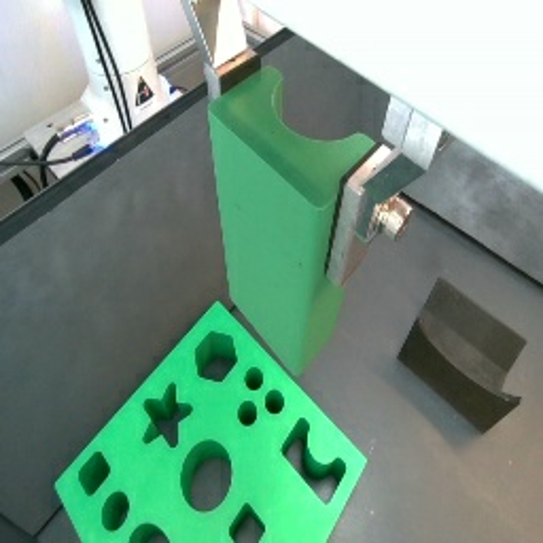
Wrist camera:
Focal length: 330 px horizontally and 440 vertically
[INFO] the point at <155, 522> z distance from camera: 32 centimetres
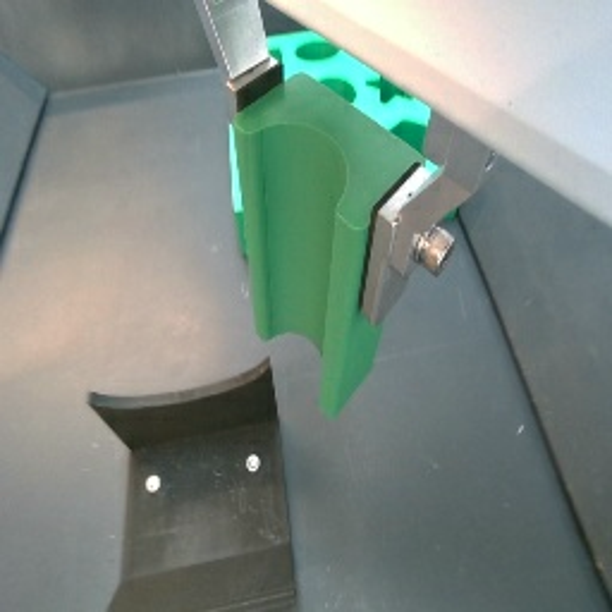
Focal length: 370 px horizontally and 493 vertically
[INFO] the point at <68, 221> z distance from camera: 42 centimetres
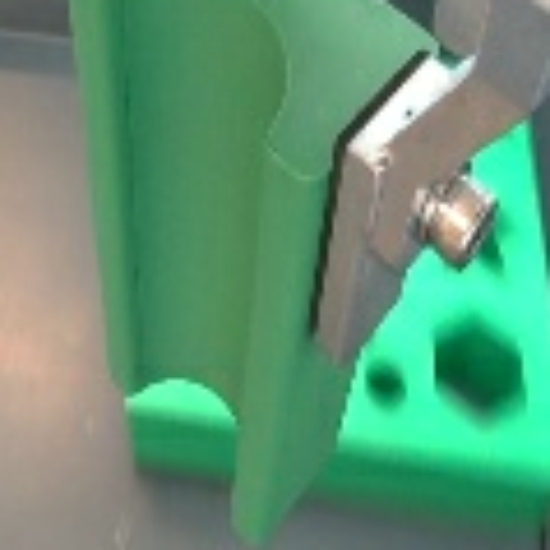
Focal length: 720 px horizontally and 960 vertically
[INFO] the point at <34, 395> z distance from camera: 43 centimetres
